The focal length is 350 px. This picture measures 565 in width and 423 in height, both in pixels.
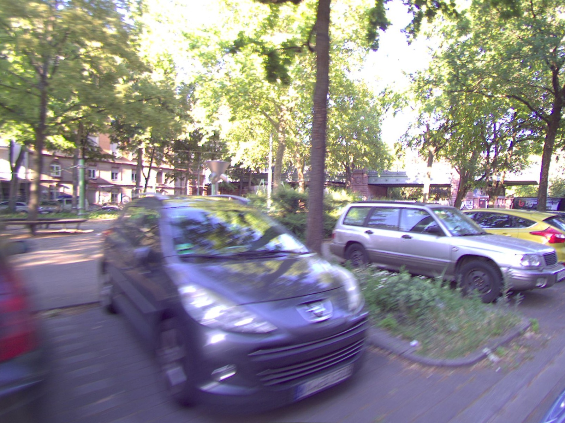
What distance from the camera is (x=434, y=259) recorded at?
6.05m

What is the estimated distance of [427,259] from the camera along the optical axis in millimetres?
6109

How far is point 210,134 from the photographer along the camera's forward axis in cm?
4242

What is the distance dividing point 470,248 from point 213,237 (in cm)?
404

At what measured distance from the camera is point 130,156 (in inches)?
1984

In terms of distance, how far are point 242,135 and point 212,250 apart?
1371 inches

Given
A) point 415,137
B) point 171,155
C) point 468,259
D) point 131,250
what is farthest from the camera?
point 171,155

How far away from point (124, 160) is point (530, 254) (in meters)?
52.2

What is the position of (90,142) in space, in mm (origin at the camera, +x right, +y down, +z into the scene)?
(-20259, -7074, 38152)

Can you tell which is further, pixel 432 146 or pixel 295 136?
pixel 295 136

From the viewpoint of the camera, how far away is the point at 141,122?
514 inches

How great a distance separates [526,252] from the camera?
16.7 ft

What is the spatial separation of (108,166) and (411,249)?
162 feet

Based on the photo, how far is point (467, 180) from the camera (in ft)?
106

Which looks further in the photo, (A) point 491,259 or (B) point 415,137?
(B) point 415,137

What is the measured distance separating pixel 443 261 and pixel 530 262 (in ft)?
4.20

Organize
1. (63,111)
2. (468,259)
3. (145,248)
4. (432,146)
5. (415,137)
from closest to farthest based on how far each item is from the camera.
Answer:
1. (145,248)
2. (468,259)
3. (63,111)
4. (432,146)
5. (415,137)

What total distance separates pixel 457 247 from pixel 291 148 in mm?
36344

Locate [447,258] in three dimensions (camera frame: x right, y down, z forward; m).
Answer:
(2.83, 0.78, 5.86)

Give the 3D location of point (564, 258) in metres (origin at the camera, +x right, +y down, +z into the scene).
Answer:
(4.71, 0.76, 5.64)

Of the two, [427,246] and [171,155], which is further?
[171,155]

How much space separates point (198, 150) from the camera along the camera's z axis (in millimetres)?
42436

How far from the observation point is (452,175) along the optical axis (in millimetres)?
50227
